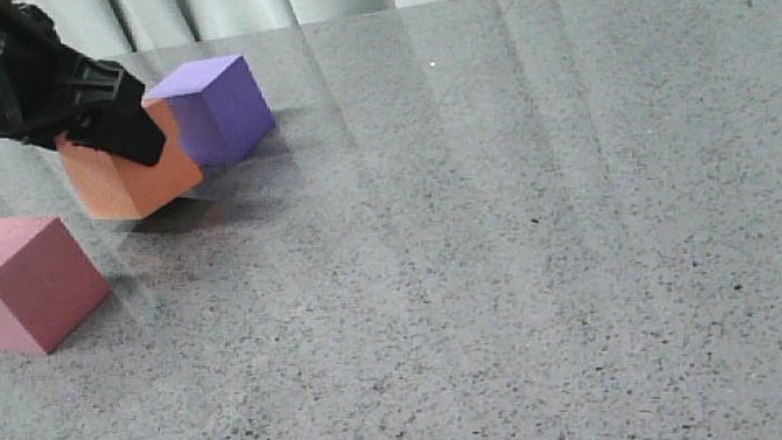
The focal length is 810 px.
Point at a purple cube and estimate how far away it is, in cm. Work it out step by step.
Location: (214, 98)
Edge pixels: (185, 65), (249, 150)
Apparent size = sqrt((249 - 185)**2 + (150 - 65)**2) = 106 px
Actual size ~ 7.9 cm
Distance from the camera = focal length * actual size / apparent size = 810 * 7.9 / 106 = 60.4 cm
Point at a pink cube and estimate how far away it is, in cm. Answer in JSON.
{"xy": [28, 284], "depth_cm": 46.9}
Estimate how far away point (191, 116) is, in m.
0.60
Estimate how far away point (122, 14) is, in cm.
91.8
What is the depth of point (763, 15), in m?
0.55
